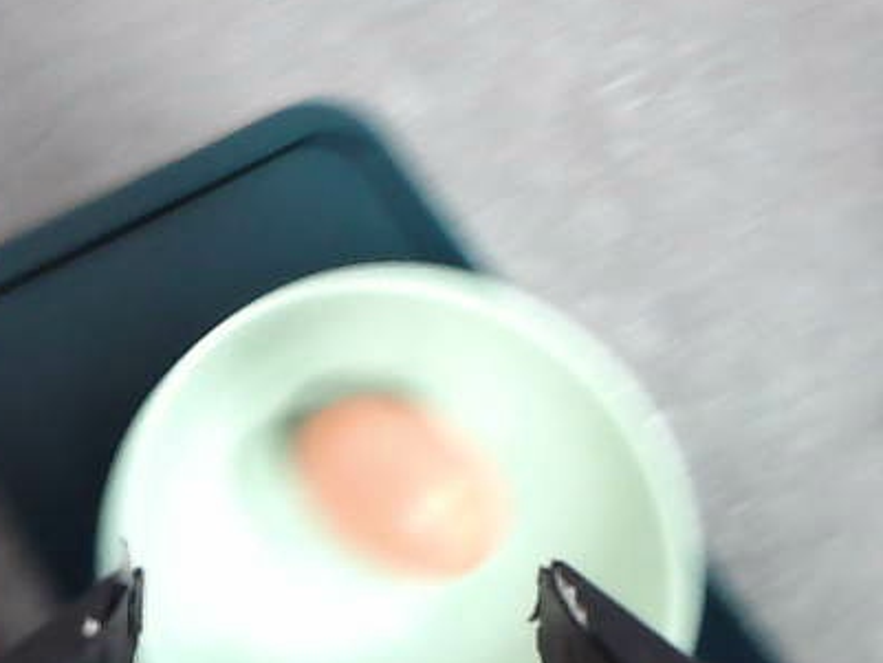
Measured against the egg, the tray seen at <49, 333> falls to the left in the image.
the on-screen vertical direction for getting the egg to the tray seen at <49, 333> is up
